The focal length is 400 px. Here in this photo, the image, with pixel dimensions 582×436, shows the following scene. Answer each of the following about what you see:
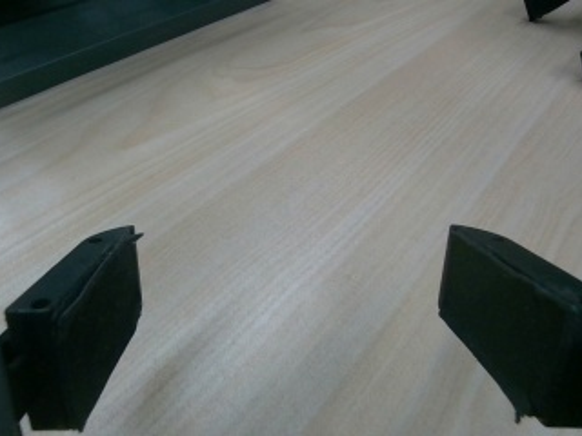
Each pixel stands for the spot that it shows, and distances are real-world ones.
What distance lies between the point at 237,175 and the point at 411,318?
9.2 centimetres

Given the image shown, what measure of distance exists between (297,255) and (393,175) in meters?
0.066

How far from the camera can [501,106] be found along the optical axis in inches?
9.17

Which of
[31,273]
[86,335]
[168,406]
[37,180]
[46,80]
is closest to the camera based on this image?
[86,335]

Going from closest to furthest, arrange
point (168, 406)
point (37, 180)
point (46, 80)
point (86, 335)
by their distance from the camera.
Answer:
point (86, 335) → point (168, 406) → point (37, 180) → point (46, 80)

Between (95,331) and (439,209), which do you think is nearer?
(95,331)

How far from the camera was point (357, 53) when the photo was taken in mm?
256

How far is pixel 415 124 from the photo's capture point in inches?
8.37

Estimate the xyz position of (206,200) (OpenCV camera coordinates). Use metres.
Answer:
(-0.036, -0.007, 0.163)

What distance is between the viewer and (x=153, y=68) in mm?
222

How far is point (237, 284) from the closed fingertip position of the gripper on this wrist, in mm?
36

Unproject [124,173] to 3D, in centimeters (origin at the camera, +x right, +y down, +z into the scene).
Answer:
(-7.3, -2.0, 16.7)

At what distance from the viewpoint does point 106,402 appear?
0.110m

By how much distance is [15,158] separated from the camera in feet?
0.542

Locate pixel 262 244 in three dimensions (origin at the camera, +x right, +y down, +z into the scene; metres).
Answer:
(-0.011, 0.010, 0.152)

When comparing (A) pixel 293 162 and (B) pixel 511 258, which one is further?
(A) pixel 293 162

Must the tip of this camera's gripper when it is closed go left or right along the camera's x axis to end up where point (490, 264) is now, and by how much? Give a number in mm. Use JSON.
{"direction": "right", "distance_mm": 38}

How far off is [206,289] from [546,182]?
165 millimetres

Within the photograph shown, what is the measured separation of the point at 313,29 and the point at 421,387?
0.769 feet

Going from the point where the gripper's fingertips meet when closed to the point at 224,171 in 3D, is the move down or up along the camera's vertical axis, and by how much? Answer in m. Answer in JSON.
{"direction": "up", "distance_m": 0.028}

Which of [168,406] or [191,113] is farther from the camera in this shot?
[191,113]

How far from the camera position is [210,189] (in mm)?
167

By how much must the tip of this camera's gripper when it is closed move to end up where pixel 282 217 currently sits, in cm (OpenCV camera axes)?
(-0.4, -0.8, 4.8)

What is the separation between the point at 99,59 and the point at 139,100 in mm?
41

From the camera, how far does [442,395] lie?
124 mm

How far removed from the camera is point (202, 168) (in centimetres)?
17.5
